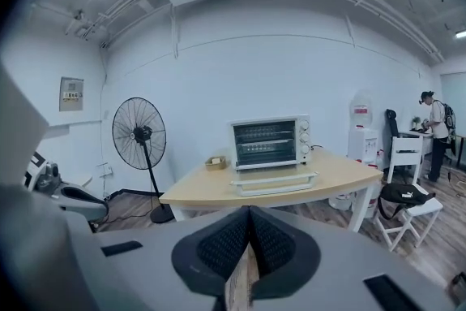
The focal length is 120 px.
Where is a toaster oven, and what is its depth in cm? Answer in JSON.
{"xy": [269, 141], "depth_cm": 62.6}
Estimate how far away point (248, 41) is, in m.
1.292
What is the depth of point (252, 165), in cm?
63.3
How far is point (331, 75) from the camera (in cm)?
132.8
